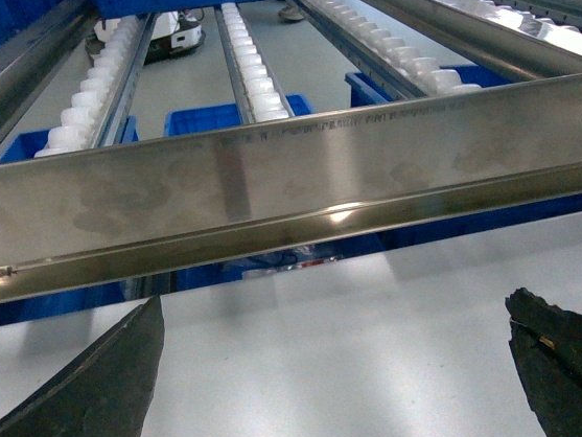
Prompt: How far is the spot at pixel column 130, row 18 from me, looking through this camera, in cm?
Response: 65.0 cm.

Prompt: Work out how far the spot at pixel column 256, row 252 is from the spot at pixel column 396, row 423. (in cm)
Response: 15.3 cm.

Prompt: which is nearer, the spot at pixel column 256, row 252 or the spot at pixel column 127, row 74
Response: The spot at pixel column 256, row 252.

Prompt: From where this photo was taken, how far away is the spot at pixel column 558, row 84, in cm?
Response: 25.8 cm.

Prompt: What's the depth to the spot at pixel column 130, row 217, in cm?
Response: 25.5 cm.

